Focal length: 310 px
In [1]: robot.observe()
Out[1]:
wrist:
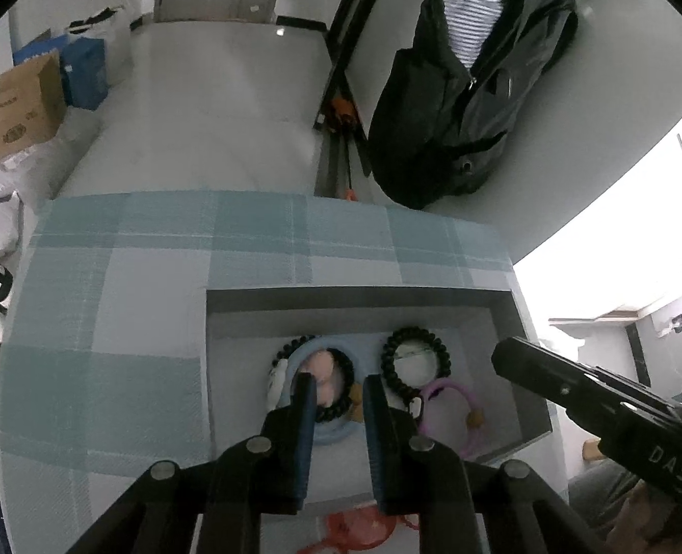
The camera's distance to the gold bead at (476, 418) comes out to 17 cm.
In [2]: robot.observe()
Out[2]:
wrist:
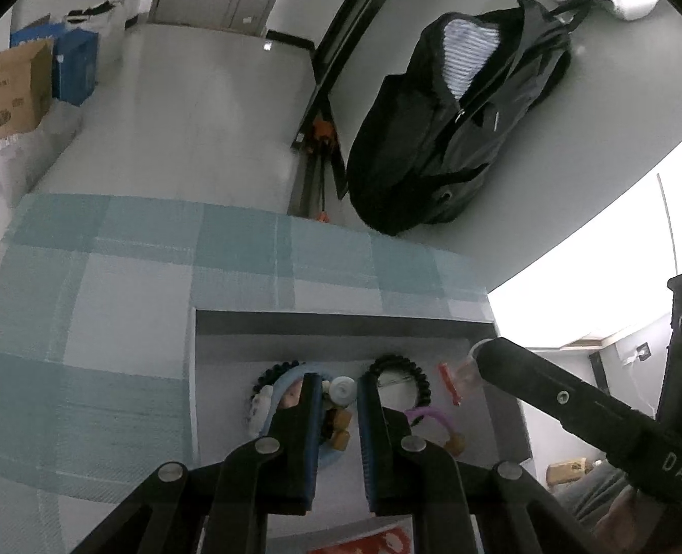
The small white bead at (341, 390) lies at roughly 11 cm from the camera.
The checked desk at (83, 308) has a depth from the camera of 14 cm.
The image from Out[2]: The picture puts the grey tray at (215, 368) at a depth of 16 cm.
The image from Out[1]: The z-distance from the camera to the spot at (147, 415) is 14 cm.
